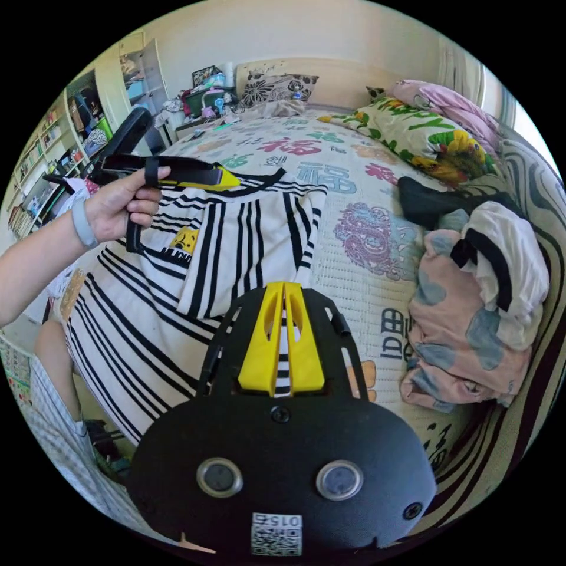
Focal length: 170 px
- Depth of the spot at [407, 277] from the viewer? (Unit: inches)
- 7.5 in
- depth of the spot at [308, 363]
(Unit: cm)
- 6.6 cm
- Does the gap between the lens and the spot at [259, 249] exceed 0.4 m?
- no
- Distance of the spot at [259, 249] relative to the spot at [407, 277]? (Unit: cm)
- 20.7 cm
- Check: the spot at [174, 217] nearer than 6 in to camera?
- no
